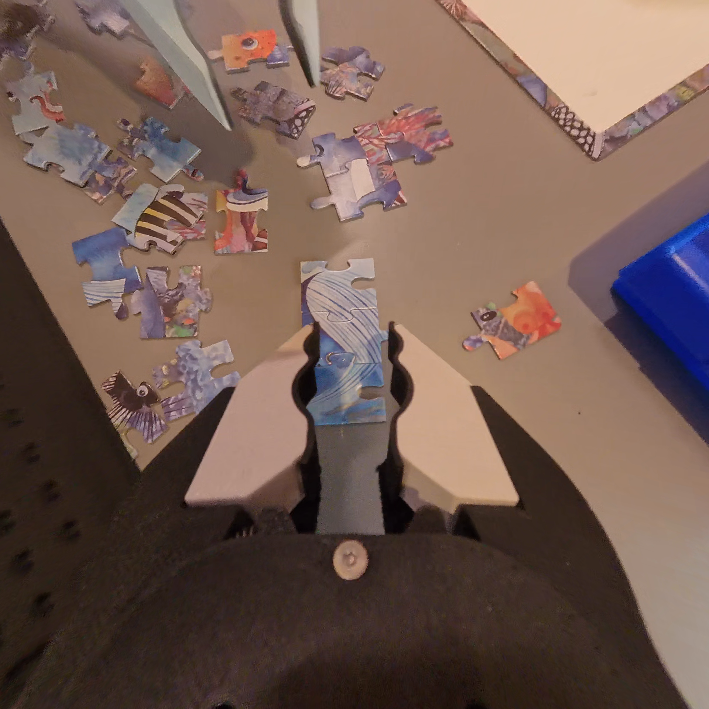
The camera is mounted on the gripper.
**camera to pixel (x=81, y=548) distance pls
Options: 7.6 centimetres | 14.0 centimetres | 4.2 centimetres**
14.0 centimetres

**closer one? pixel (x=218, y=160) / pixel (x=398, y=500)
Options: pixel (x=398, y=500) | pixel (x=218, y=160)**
pixel (x=398, y=500)

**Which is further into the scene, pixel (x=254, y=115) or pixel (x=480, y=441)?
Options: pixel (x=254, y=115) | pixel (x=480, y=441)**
pixel (x=254, y=115)

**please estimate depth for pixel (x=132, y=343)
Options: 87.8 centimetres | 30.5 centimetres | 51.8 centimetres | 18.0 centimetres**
18.0 centimetres

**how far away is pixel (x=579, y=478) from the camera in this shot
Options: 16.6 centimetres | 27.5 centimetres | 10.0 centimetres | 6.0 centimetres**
16.6 centimetres

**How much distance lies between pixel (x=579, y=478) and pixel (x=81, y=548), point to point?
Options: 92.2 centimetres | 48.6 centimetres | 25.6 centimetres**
25.6 centimetres

